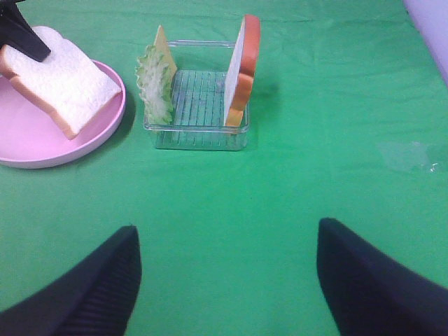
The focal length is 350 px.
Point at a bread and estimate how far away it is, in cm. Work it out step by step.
Pixel: (66, 85)
Edge pixels: (30, 101), (79, 49)
Size in pixels = √((79 - 30)² + (101 - 49)²) = 71 px
Real size ≈ 9.7 cm
Depth = focal length · real size / size in pixels = 350 · 9.7 / 71 = 47.8 cm
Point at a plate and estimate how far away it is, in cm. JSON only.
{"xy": [33, 143], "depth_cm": 46.1}
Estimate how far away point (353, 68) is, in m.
0.581
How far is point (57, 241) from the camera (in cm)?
37.9
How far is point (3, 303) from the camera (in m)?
0.338
